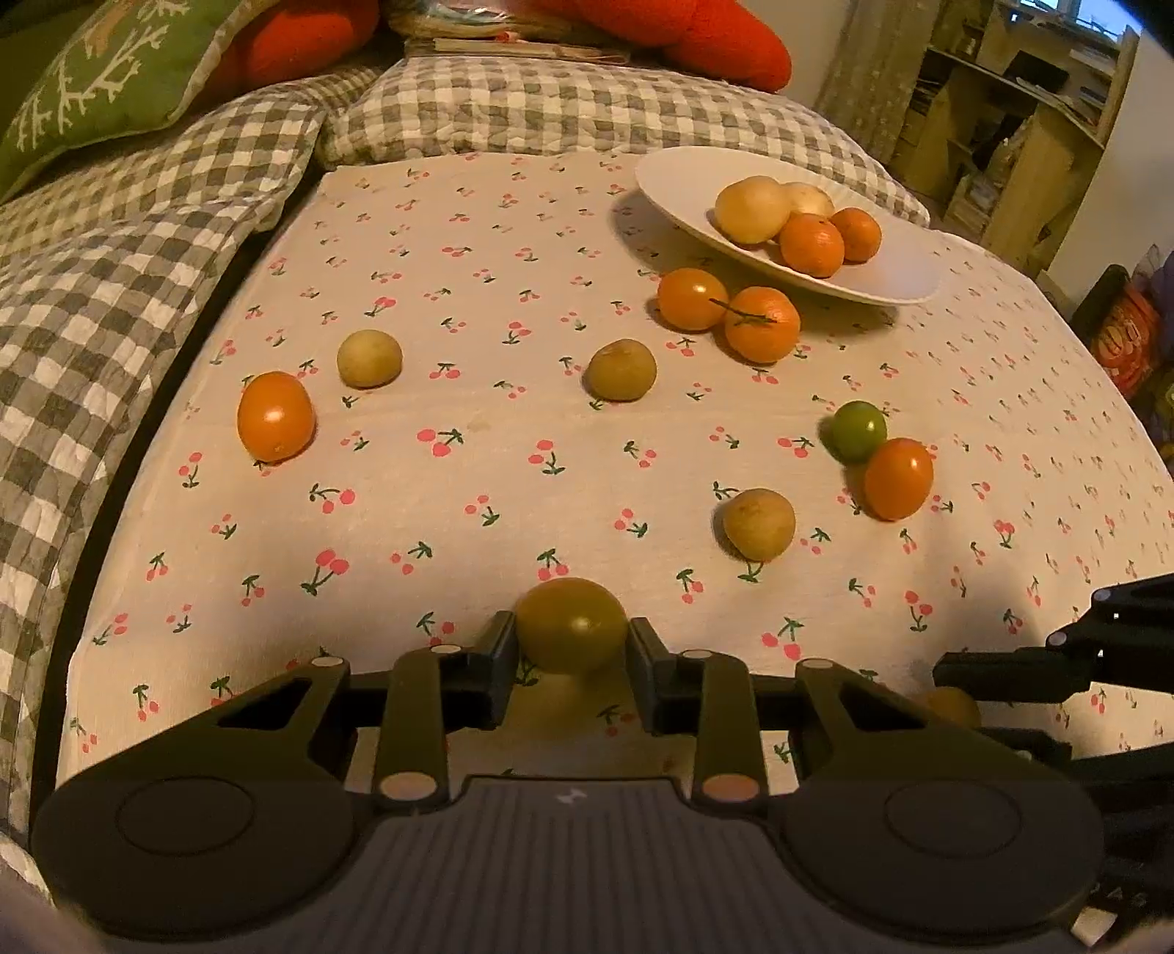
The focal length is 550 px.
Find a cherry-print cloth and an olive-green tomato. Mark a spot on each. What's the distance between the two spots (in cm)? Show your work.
Cherry-print cloth: at (469, 470), depth ≈ 20.0 cm
Olive-green tomato: at (571, 624), depth ≈ 13.9 cm
Offset across the image ≈ 5.7 cm
Depth offset = 20.0 - 13.9 = 6.1 cm
Total distance = sqrt(offset across the image^2 + depth offset^2) = sqrt(5.7^2 + 6.1^2) = 8.3 cm
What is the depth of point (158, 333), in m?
0.198
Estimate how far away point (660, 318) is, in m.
0.268
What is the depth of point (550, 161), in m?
0.368
